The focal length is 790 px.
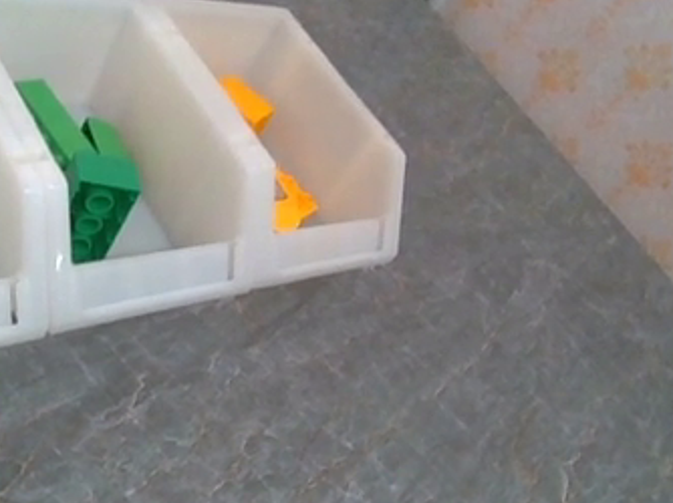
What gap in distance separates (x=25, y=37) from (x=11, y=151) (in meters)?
0.126

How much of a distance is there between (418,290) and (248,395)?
0.583 ft

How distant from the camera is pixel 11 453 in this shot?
12.42 inches

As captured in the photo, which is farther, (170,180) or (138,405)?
(170,180)

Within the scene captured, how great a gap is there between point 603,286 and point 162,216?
1.321 ft

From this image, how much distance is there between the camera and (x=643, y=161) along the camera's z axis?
83.7 centimetres

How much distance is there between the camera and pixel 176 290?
38.0 centimetres

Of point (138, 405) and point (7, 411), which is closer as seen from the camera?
point (7, 411)

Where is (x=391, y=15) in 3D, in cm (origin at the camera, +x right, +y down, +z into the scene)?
(5.5, -24.7, 85.5)

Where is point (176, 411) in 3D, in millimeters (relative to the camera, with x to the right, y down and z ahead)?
(-78, 78, 376)

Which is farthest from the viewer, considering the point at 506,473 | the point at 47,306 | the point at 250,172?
the point at 506,473

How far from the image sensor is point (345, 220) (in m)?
0.515

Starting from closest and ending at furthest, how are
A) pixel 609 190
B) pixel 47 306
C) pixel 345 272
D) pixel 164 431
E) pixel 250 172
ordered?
pixel 47 306
pixel 164 431
pixel 250 172
pixel 345 272
pixel 609 190

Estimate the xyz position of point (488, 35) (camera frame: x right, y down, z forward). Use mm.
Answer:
(169, -245, 945)

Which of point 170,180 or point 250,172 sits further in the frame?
point 170,180

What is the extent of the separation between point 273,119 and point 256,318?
16.4 centimetres

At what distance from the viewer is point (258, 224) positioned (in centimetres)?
41.1

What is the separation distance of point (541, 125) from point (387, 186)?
470 millimetres

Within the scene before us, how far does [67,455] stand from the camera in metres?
0.329

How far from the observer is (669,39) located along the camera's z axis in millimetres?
811

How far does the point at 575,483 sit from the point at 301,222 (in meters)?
0.235

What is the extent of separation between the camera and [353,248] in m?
0.475

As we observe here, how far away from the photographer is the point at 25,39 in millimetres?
416
